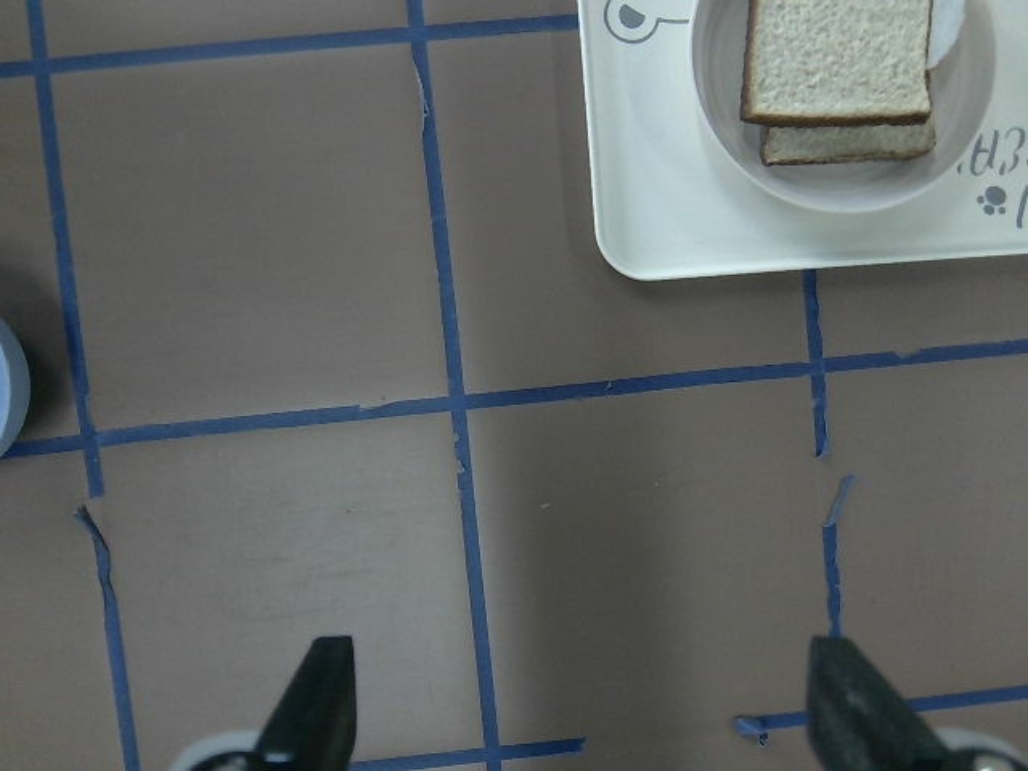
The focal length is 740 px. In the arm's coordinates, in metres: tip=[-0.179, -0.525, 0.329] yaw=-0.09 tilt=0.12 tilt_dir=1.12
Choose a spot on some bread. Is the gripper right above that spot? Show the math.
Bread: at (829, 63)
Spot straight below the gripper: (521, 473)
Offset right in the image ≈ 0.190 m
Offset up in the image ≈ 0.248 m
Image right, in the arm's axes = (cos(yaw), sin(yaw)) = (cos(-0.09), sin(-0.09)) = (0.996, -0.090)
Image up, in the arm's axes = (-sin(yaw), cos(yaw)) = (0.090, 0.996)
Move = offset right × image right + offset up × image up = 0.190 × (0.996, -0.090) + 0.248 × (0.090, 0.996) = (0.212, 0.230) m
Target = tip + move = (-0.179, -0.525) + (0.212, 0.230) = (0.033, -0.295) m
Length of the move = √(0.212² + 0.230²) = 0.313 m
Lined up (within 0.02 m)? 0.313 ≥ 0.02, so no
